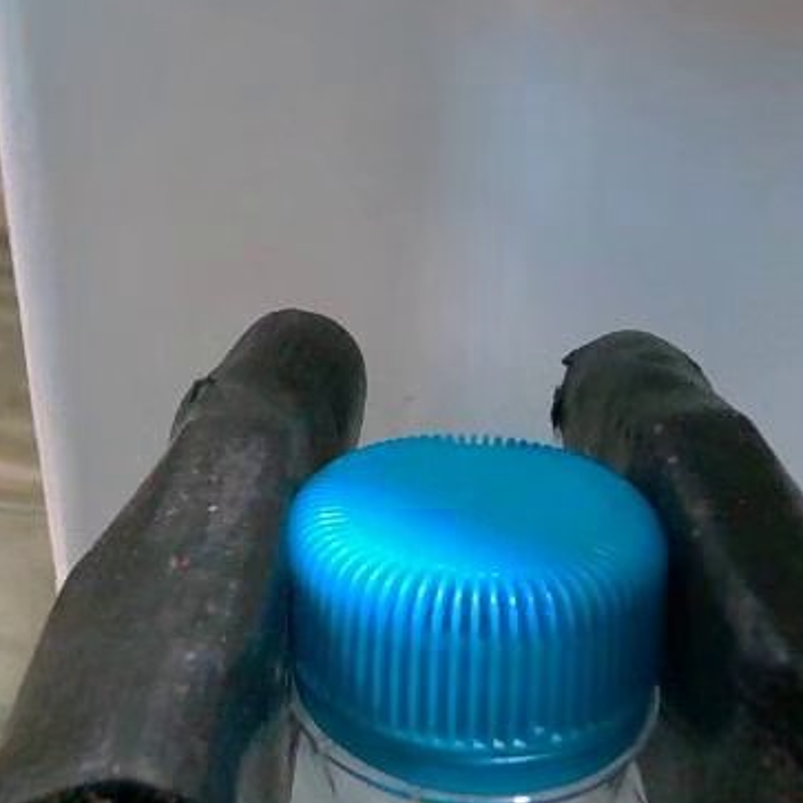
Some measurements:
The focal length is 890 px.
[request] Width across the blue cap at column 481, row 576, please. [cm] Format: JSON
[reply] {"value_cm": 2.6}
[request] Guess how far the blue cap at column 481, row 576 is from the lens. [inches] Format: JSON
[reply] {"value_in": 2.3}
